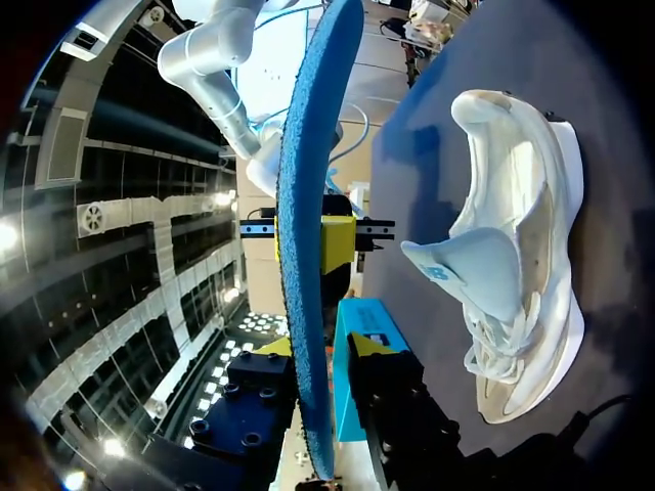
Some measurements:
Input: Tell me the distance from the camera to the spot at x=439, y=315. Use inches.
Output: 13.0
Input: Depth of the spot at x=454, y=328 from the viewer, in inches?
Output: 10.9
Input: Which of the spot at x=356, y=196 and the spot at x=455, y=89 is at the greater distance from the camera?
Output: spot at x=356, y=196
Input: If I drew a straight line from the spot at x=306, y=323 to the spot at x=454, y=328, how long would it be, in inches?
Output: 12.4
